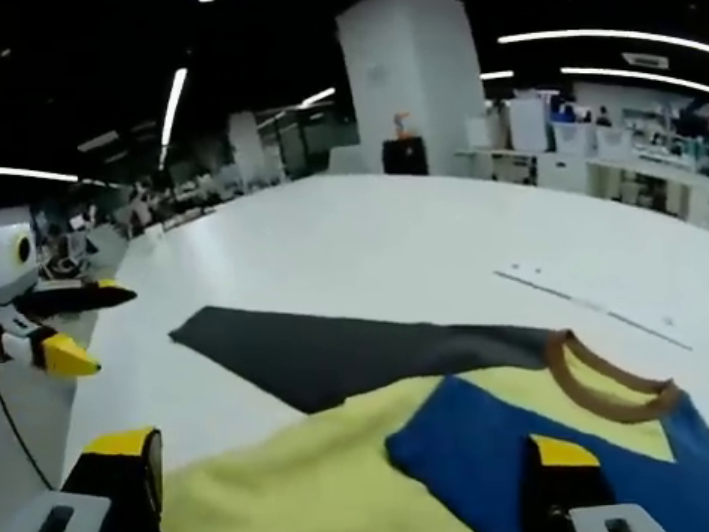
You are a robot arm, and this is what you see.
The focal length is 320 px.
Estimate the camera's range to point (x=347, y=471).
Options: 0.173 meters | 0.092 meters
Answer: 0.173 meters
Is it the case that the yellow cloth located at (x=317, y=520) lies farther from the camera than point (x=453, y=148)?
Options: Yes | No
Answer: No
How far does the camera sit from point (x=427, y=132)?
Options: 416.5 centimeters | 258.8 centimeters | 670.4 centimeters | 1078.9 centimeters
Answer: 258.8 centimeters
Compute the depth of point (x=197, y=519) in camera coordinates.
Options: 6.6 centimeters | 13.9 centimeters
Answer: 13.9 centimeters
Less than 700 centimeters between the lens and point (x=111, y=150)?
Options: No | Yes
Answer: Yes
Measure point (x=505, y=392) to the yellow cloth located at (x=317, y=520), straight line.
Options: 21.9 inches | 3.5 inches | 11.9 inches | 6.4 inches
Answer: 6.4 inches
